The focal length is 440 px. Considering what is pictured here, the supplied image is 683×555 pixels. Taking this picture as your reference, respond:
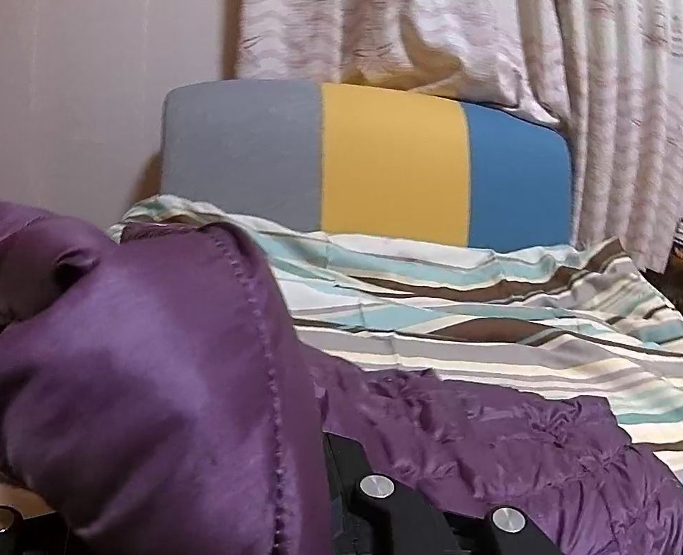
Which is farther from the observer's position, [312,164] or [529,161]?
[529,161]

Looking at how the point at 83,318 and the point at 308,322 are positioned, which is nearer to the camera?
the point at 83,318

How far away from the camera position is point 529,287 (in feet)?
3.29

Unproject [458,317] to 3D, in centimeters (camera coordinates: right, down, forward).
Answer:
(16.2, 5.2, 58.4)

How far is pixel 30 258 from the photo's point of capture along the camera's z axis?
0.06 metres

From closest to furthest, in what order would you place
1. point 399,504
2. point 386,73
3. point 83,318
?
point 83,318 < point 399,504 < point 386,73

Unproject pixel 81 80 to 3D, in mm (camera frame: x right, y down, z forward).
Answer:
(-769, -633, 1085)

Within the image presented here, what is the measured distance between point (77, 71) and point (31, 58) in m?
0.19

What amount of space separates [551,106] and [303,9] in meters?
0.76

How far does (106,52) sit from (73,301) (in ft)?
4.56

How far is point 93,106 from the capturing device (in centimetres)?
112.1

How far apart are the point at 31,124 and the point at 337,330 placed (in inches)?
50.30

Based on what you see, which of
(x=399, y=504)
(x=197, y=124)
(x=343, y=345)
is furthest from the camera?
(x=197, y=124)

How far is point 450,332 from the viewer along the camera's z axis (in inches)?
22.16

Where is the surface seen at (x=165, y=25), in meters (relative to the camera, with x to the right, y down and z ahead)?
(-0.480, -0.764, 1.072)

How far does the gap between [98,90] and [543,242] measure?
138.6 cm

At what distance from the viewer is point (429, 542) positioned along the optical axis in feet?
0.21

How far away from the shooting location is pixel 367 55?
1.08 metres

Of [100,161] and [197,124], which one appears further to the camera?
[100,161]

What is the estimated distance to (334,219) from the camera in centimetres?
101.0

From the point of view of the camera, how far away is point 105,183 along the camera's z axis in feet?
3.96

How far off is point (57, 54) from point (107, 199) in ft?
1.73

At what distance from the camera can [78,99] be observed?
43.47 inches
